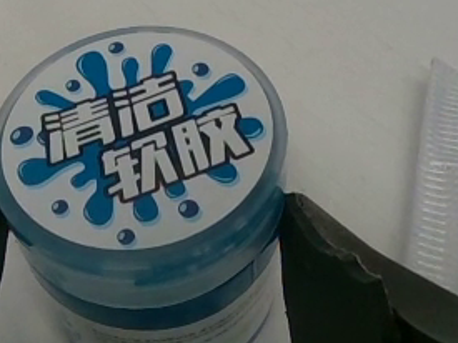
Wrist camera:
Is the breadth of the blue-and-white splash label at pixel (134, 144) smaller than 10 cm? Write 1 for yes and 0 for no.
1
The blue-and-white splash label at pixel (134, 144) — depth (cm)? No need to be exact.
13 cm
